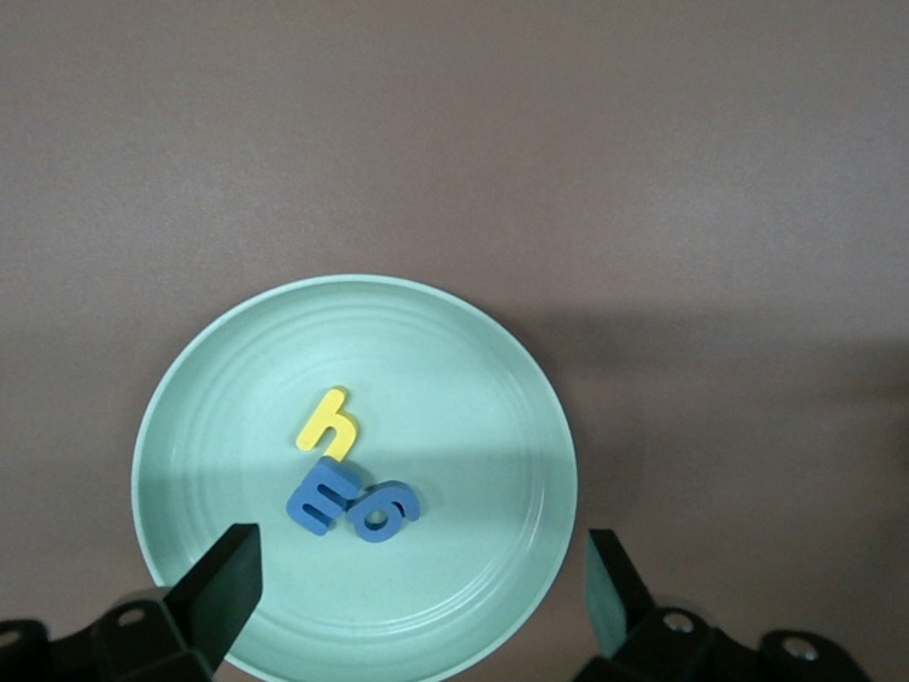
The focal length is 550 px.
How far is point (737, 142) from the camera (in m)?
0.271
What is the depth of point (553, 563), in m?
0.259
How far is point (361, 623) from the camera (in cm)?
27.7
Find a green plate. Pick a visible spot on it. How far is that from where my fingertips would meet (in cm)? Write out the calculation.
Where the fingertips would meet: at (424, 555), depth: about 16.4 cm
Green plate: at (459, 412), depth: about 27.0 cm
Forward = object depth - fingertip depth = 27.0 - 16.4 = 10.6 cm
Right of the fingertips: about 1.1 cm
Down from the fingertips: about -3.0 cm
Total distance = sqrt(forward^2 + right^2 + down^2) = sqrt(10.6^2 + 1.1^2 + (-3.0)^2) = 11.1 cm
